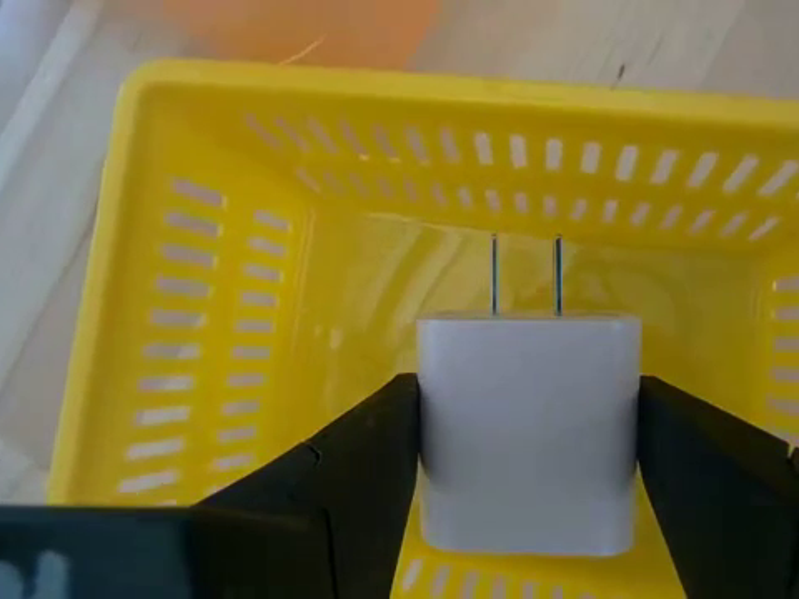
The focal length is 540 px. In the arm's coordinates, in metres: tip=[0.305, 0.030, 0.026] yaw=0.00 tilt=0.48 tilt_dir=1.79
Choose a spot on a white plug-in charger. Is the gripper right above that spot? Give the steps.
White plug-in charger: at (530, 428)
Going straight down, the gripper lands at: (510, 399)
Offset right in the image ≈ 0.004 m
Offset up in the image ≈ -0.005 m
Image right, in the arm's axes = (cos(yaw), sin(yaw)) = (cos(0.00), sin(0.00)) = (1.000, 0.000)
Image up, in the arm's axes = (-sin(yaw), cos(yaw)) = (0.000, 1.000)
Move = offset right × image right + offset up × image up = 0.004 × (1.000, 0.000) + (-0.005) × (0.000, 1.000) = (0.004, -0.005) m
Target = tip + move = (0.305, 0.030) + (0.004, -0.005) = (0.309, 0.025) m
Distance to move = √(0.004² + (-0.005)²) = 0.006 m
Lined up (within 0.02 m)? 0.006 < 0.02, so yes
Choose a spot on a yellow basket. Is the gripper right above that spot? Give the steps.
Yellow basket: at (225, 348)
Going straight down, the gripper lands at: (510, 399)
Offset right in the image ≈ -0.069 m
Offset up in the image ≈ 0.011 m
Image right, in the arm's axes = (cos(yaw), sin(yaw)) = (cos(0.00), sin(0.00)) = (1.000, 0.000)
Image up, in the arm's axes = (-sin(yaw), cos(yaw)) = (0.000, 1.000)
Move = offset right × image right + offset up × image up = -0.069 × (1.000, 0.000) + 0.011 × (0.000, 1.000) = (-0.069, 0.011) m
Target = tip + move = (0.305, 0.030) + (-0.069, 0.011) = (0.236, 0.041) m
Distance to move = √((-0.069)² + 0.011²) = 0.070 m
Lined up (within 0.02 m)? 0.070 ≥ 0.02, so no
